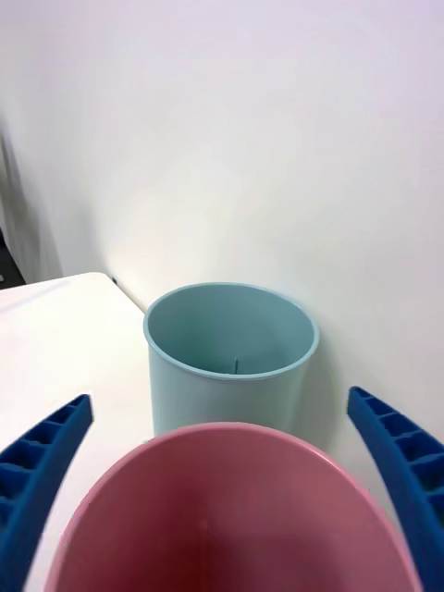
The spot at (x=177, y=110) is thirty-nine centimetres above the table.
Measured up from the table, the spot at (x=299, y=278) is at twenty-four centimetres.
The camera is forty centimetres above the table.
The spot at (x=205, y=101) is forty-one centimetres above the table.
